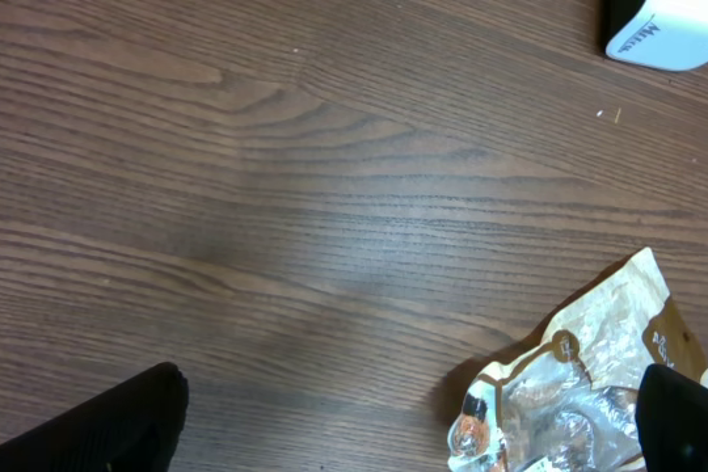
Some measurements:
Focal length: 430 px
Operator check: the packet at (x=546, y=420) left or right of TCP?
It's right for the packet at (x=546, y=420).
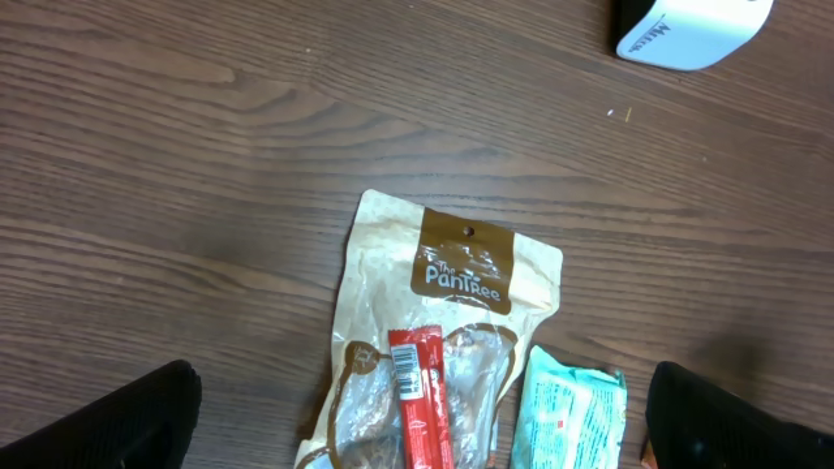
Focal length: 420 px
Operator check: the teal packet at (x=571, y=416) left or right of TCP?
It's right for the teal packet at (x=571, y=416).
